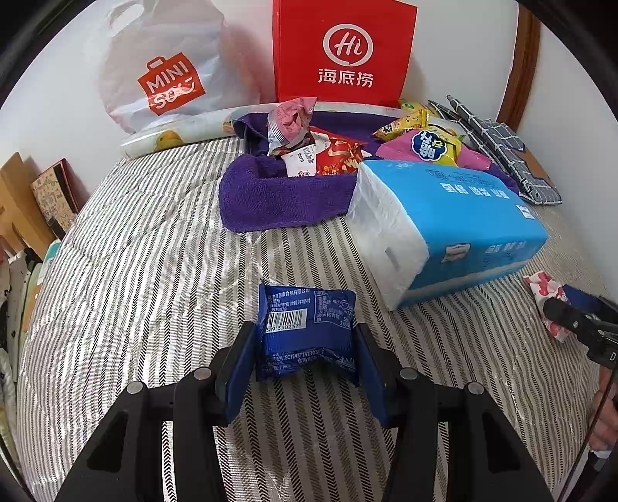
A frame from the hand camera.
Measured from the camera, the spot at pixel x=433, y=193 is 11.6cm away.
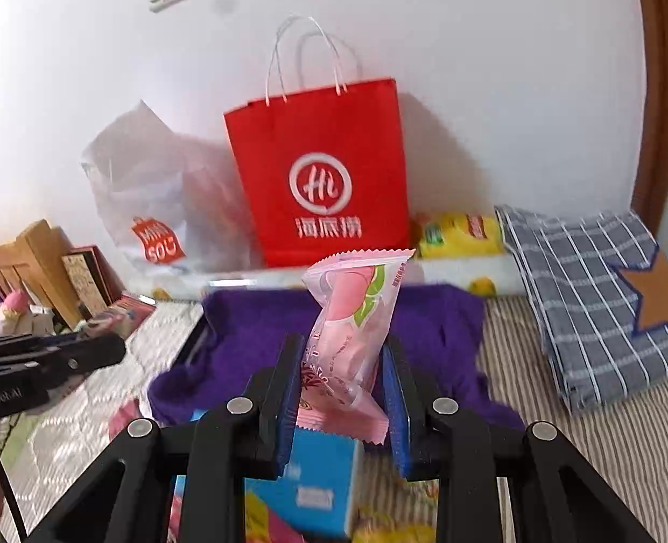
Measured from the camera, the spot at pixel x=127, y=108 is 49.2cm away.
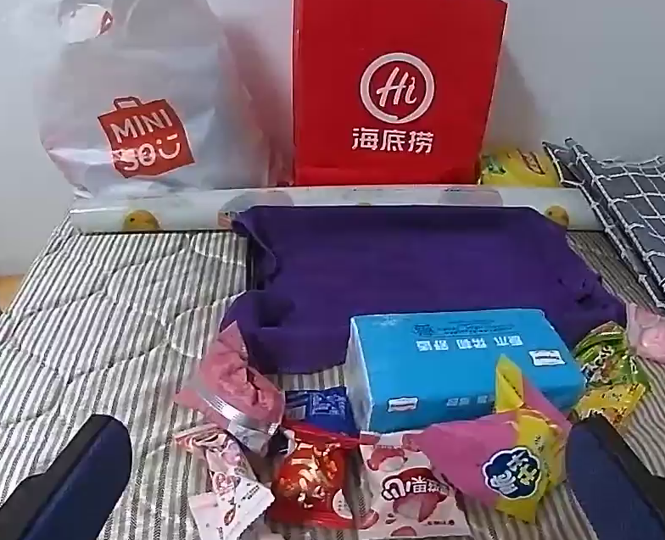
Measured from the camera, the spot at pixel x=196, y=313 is 46.0cm away.
